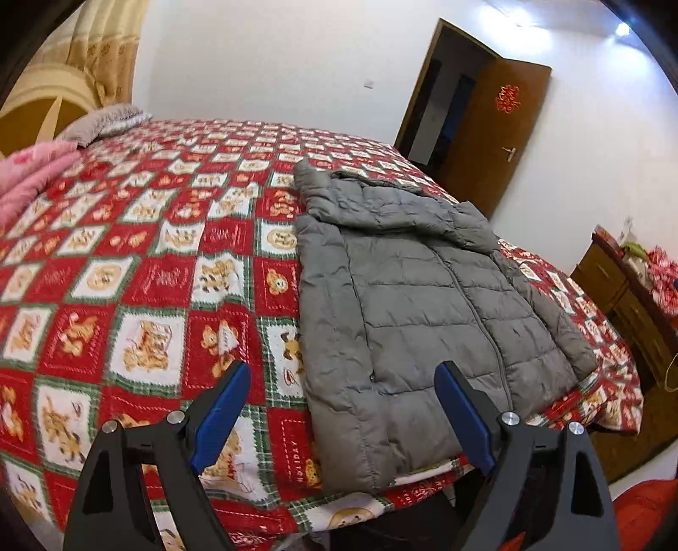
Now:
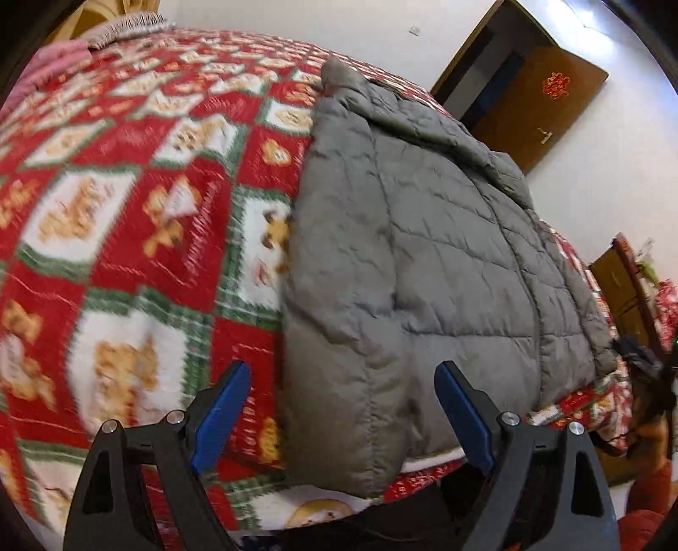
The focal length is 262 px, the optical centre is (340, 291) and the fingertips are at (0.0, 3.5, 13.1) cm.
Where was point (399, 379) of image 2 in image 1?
[378, 425]
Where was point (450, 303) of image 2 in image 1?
[414, 369]
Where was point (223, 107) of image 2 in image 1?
[225, 239]
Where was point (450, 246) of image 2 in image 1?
[412, 325]
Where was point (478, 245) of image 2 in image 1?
[437, 315]
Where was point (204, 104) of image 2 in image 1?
[209, 236]
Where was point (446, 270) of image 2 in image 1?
[409, 346]
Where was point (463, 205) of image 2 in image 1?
[423, 283]
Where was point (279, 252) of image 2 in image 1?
[296, 361]
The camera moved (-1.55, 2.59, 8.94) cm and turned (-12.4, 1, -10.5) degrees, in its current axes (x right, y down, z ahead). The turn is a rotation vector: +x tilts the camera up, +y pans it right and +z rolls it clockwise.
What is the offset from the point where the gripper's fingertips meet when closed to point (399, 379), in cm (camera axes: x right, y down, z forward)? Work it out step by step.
In image 1: (378, 425)
Lens distortion: significant, but it mostly cancels in the depth
Without the rotation = (378, 425) rotated by (12.4, -1, 10.5) degrees = (352, 364)
Shift in x = 352 - 399 = -47 px
Pixels from centre = 352 - 340 = 12 px
Depth = (focal length · move right - pixels from centre · move ahead) / shift = (262 · (-1.55) - 12 · 8.94) / (-47) = (-406.1 - 107.28) / (-47) = -513.38 / (-47) = 10.9 cm
Right of the camera ≈ 2.6 cm
Down from the camera ≈ 3.9 cm
Offset = (right, down, depth) - fingertips = (2.6, 3.9, 10.9) - (0.0, 3.5, 13.1) = (2.6, 0.4, -2.2) cm
Would closing now pinch that exact spot? maybe
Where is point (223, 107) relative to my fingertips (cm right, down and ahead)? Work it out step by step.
In image 1: (225, 239)
Lens distortion: too large to triangulate
Depth ≈ 19.3 cm
Right of the camera ≈ -11.7 cm
Down from the camera ≈ -18.3 cm
Offset = (right, down, depth) - fingertips = (-11.7, -18.3, 19.3) - (0.0, 3.5, 13.1) = (-11.7, -21.8, 6.2) cm
Would closing now pinch that exact spot? no
